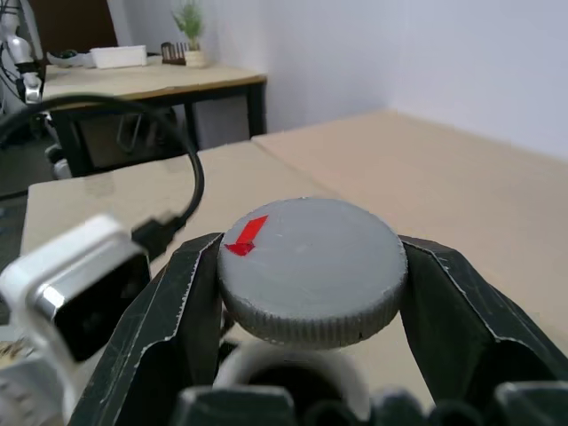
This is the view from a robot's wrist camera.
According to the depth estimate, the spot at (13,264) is 12.0 centimeters from the camera.
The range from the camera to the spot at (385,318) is 7.8 centimeters.
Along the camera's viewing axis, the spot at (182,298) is 6.7 centimeters out.
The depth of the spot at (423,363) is 8.0 centimeters.
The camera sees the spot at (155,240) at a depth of 16.3 centimeters.
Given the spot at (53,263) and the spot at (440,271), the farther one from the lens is the spot at (53,263).
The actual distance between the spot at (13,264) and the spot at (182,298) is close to 9.1 centimeters.
